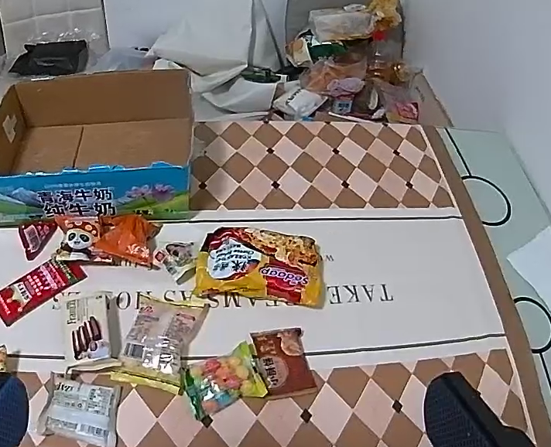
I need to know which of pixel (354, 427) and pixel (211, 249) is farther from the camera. Pixel (211, 249).
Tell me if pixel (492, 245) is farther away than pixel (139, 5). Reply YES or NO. NO.
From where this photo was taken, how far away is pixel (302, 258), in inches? Around 25.8in.
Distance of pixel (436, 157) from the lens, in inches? Around 34.5in.
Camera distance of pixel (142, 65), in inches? Around 52.4in.
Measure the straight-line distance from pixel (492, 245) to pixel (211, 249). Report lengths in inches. Around 18.4in.
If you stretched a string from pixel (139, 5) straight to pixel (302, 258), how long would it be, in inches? Around 44.7in.
